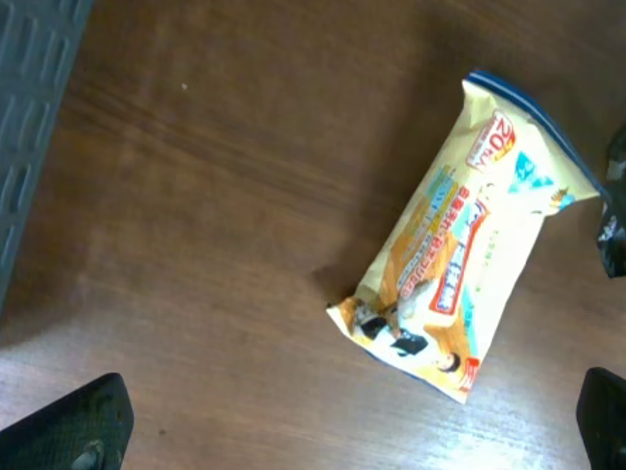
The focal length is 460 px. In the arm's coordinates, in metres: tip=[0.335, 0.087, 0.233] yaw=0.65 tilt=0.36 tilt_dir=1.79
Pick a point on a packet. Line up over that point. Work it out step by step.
Packet: at (505, 177)
Going straight down, the gripper lands at: (305, 237)
Offset right in the image ~ 0.133 m
Offset up in the image ~ 0.045 m
Image right, in the arm's axes = (cos(yaw), sin(yaw)) = (cos(0.65), sin(0.65)) = (0.796, 0.605)
Image up, in the arm's axes = (-sin(yaw), cos(yaw)) = (-0.605, 0.796)
Move = offset right * image right + offset up * image up = 0.133 * (0.796, 0.605) + 0.045 * (-0.605, 0.796) = (0.079, 0.116) m
New position = tip + move = (0.335, 0.087) + (0.079, 0.116) = (0.414, 0.203) m
Length of the move = sqrt(0.079**2 + 0.116**2) = 0.140 m
Already lined up (within 0.02 m)? 0.140 >= 0.02, so no
